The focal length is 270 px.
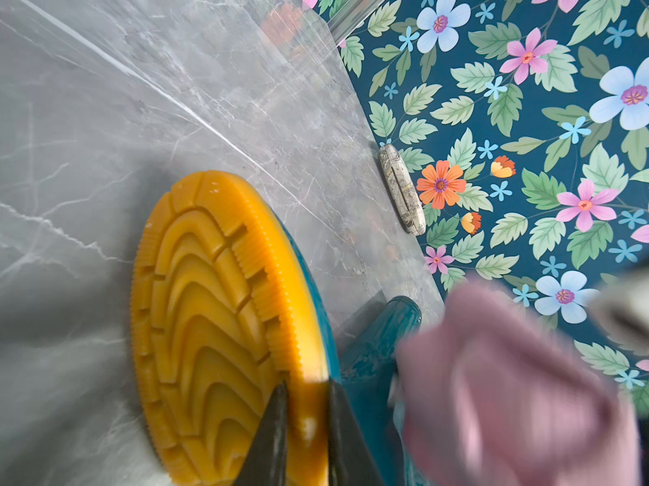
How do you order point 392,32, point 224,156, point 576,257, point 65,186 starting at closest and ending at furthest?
point 65,186
point 224,156
point 576,257
point 392,32

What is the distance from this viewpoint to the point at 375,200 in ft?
1.448

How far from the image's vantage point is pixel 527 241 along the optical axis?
51.4cm

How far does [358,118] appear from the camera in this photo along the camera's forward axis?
52.0 centimetres

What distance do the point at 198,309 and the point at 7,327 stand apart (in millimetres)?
68

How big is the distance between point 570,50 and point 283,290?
61.6 cm

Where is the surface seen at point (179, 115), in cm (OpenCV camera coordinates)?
(-10.0, -8.2, 18.3)

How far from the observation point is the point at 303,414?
3.00 inches

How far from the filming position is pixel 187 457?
0.348ft

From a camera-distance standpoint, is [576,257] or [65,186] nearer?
[65,186]

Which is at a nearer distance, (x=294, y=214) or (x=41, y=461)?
(x=41, y=461)

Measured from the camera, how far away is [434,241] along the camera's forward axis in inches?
23.17

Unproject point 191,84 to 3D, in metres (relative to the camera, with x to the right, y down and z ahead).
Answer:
(-0.101, -0.112, 0.202)

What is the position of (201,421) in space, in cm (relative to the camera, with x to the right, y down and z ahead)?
(-4.6, 6.2, 9.8)

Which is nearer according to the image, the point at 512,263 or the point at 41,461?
the point at 41,461

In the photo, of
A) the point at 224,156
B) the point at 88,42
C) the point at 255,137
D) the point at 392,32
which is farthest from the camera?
the point at 392,32

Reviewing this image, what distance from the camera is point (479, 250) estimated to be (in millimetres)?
553

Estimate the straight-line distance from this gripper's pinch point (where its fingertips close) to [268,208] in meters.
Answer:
0.064

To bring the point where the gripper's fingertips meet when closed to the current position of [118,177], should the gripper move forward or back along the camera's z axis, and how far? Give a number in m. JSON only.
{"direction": "forward", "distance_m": 0.042}

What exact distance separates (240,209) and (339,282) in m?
0.203

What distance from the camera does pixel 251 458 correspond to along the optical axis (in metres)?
0.061

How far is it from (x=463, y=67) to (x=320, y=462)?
62.0 cm

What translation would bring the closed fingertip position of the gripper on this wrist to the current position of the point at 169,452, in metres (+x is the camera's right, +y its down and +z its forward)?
(-0.061, 0.032, 0.016)

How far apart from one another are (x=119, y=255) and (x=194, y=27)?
0.679 feet

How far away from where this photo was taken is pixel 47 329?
0.328 feet

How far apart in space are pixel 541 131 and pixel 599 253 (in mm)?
214

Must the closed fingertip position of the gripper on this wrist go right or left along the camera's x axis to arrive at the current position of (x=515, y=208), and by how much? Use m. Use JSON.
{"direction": "right", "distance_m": 0.351}
